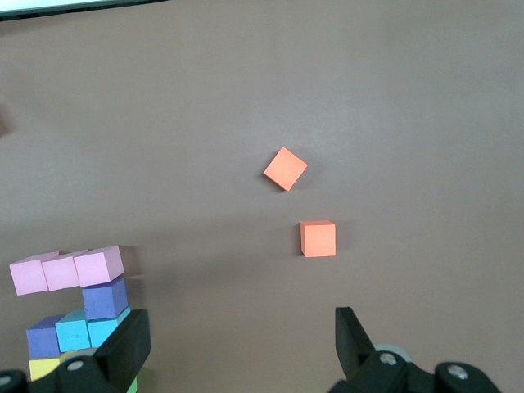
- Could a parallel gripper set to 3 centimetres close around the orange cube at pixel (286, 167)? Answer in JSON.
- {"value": false}
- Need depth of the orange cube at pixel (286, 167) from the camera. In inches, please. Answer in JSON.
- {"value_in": 23.6}
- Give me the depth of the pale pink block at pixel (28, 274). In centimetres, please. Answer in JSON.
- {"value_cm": 60.3}
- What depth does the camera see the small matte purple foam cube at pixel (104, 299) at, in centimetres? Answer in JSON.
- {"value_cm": 61.4}
